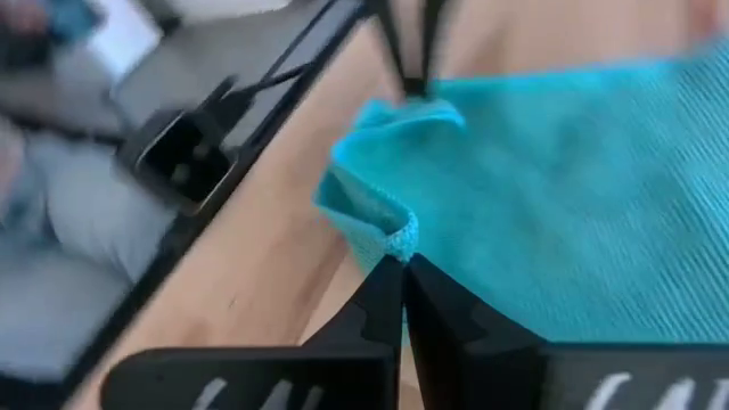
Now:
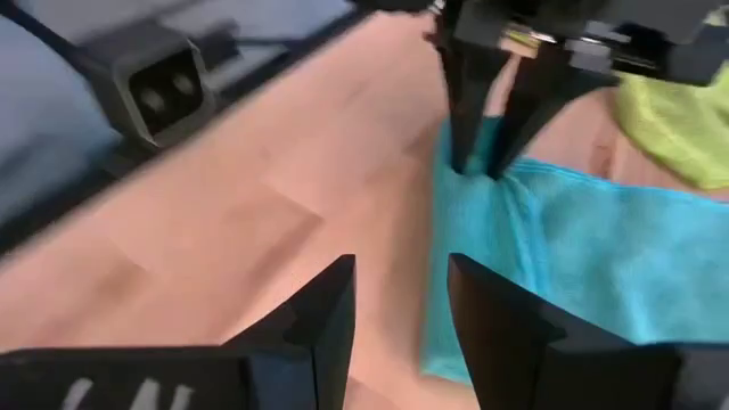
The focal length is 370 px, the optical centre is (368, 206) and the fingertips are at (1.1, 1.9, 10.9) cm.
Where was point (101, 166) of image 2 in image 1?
[171, 245]
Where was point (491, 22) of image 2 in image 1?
out of view
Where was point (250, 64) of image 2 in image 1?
[270, 106]
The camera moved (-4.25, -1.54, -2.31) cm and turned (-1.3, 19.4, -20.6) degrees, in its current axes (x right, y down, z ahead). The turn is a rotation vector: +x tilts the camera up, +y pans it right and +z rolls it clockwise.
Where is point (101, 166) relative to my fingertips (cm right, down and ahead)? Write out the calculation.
Match in image 1: (171, 245)
Lens distortion: small
Without the rotation = (171, 245) rotated by (1.3, -19.4, 20.6) degrees = (-32, 126)
Shift in x = -32 - 101 = -133 px
Pixels from centre = -32 - 368 = -400 px
Depth = (focal length * move right - pixels from centre * move ahead) / shift = (370 * (-4.25) - (-400) * (-2.31)) / (-133) = (-1572.5 - 924) / (-133) = -2496.5 / (-133) = 18.8 cm
Right of the camera: about -13.8 cm
Down from the camera: about -2.1 cm
Offset = (right, down, depth) - fingertips = (-13.8, -2.1, 18.8) - (1.1, 1.9, 10.9) = (-14.9, -4.0, 7.9) cm
If I closed now, would that point be between the fingertips? no
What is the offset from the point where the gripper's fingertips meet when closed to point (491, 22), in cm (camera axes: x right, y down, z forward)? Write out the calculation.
Match in image 1: out of view, so can't triangulate
Depth by eye: about 13.1 cm
Right of the camera = (x - centre x) * depth / focal length = (491 - 368) * 13.1 / 370 = 4.4 cm
Down from the camera = (y - centre y) * depth / focal length = (22 - 206) * 13.1 / 370 = -6.5 cm
Offset = (right, down, depth) - fingertips = (4.4, -6.5, 13.1) - (1.1, 1.9, 10.9) = (3.3, -8.4, 2.2) cm
If I closed now, would that point be between the fingertips? no
